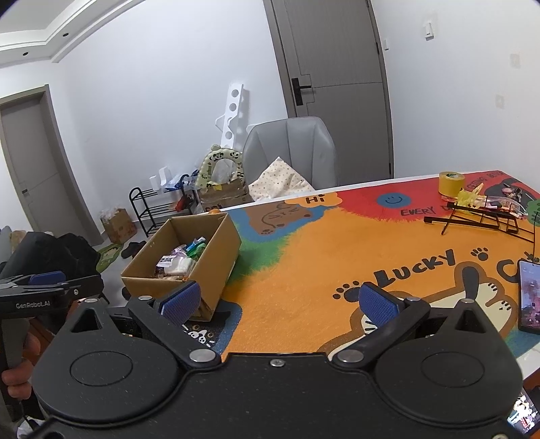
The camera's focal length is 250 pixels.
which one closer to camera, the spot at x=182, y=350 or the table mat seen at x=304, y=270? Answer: The spot at x=182, y=350.
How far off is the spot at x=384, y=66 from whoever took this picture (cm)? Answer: About 164.3cm.
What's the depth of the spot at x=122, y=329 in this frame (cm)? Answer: About 7.8cm.
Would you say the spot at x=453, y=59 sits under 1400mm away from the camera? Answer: Yes.
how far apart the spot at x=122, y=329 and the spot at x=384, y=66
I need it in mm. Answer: About 2259mm.
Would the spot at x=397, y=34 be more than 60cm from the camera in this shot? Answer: Yes.
